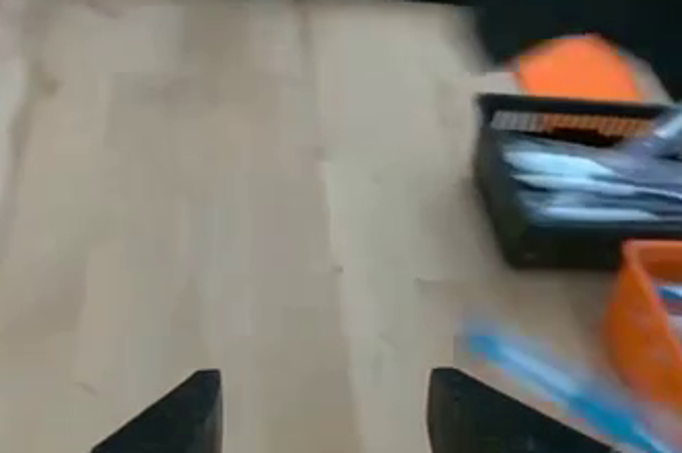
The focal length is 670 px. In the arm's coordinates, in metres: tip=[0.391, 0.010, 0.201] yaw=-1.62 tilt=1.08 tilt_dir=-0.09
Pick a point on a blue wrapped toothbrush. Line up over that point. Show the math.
Blue wrapped toothbrush: pixel (565, 402)
Where the gripper would land: below the picture
Gap right in the picture ~ 0.169 m
Gap up in the picture ~ 0.124 m
Picture right, in the arm's axes = (cos(yaw), sin(yaw)) = (cos(-1.62), sin(-1.62)) = (-0.049, -0.999)
Picture up, in the arm's axes = (-sin(yaw), cos(yaw)) = (0.999, -0.049)
Move = gap right * picture right + gap up * picture up = 0.169 * (-0.049, -0.999) + 0.124 * (0.999, -0.049) = (0.116, -0.175) m
Target = tip + move = (0.391, 0.010) + (0.116, -0.175) = (0.507, -0.165) m
Distance to move = sqrt(0.116**2 + (-0.175)**2) = 0.210 m
Lined up already (within 0.02 m)? 0.210 >= 0.02, so no
